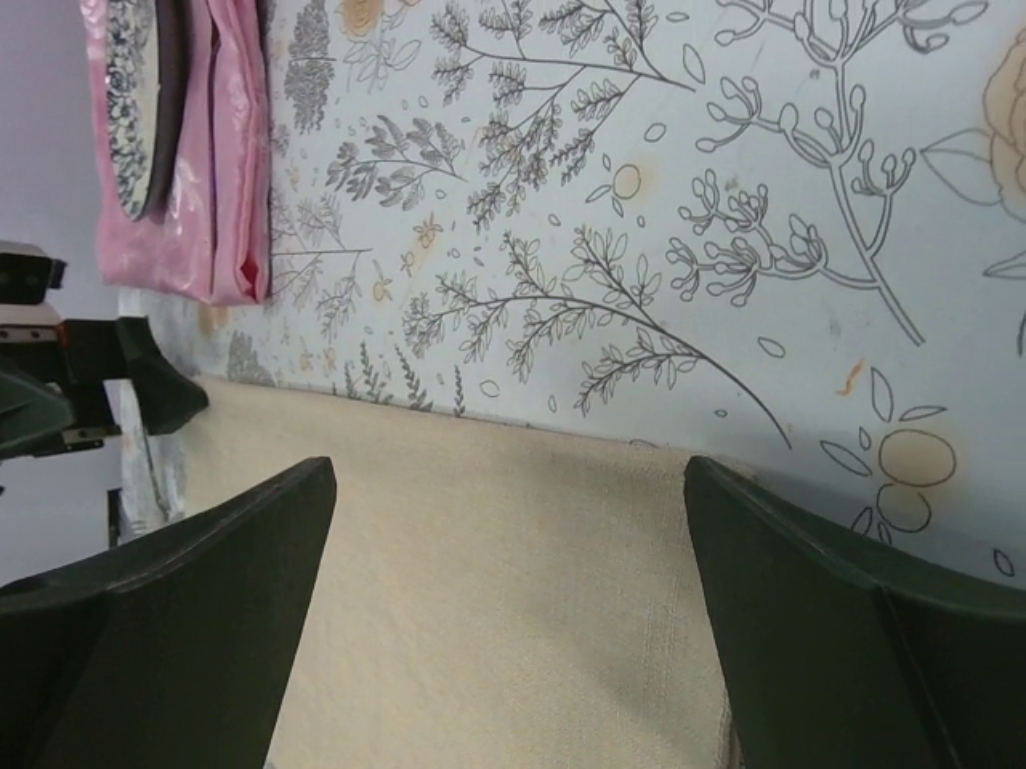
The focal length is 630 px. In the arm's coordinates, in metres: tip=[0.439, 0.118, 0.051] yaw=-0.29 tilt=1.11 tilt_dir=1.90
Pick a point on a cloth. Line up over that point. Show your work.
Cloth: pixel (507, 617)
Where the gripper would land: (613, 456)
Gap right in the picture ≈ -0.047 m
Gap up in the picture ≈ -0.061 m
Picture right, in the arm's axes = (cos(yaw), sin(yaw)) = (cos(-0.29), sin(-0.29)) = (0.958, -0.286)
Picture up, in the arm's axes = (-sin(yaw), cos(yaw)) = (0.286, 0.958)
Move = gap right × picture right + gap up × picture up = -0.047 × (0.958, -0.286) + (-0.061) × (0.286, 0.958) = (-0.062, -0.045) m
Goal = tip + move = (0.439, 0.118) + (-0.062, -0.045) = (0.377, 0.073) m
Distance to move = √((-0.062)² + (-0.045)²) = 0.077 m
Lined up before moving (within 0.02 m)? 0.077 ≥ 0.02, so no
